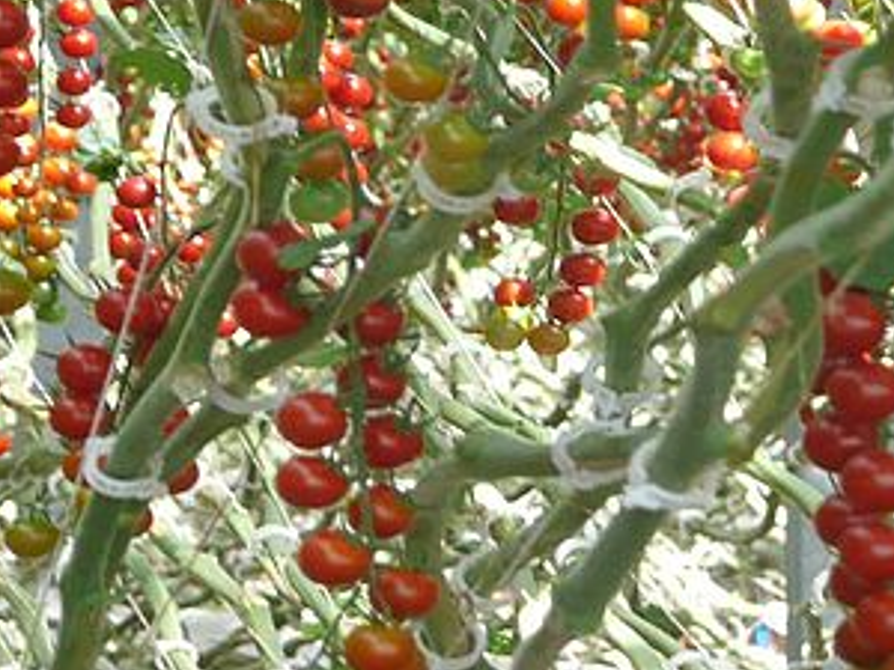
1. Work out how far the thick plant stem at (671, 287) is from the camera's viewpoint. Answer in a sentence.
The thick plant stem at (671, 287) sits about 1.53 meters away.
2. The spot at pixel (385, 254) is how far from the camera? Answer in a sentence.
It's about 1.56 meters away.
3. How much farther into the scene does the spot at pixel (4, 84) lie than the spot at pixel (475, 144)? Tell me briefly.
By about 0.25 meters.
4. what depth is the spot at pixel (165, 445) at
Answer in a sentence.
The spot at pixel (165, 445) sits about 1.69 meters away.
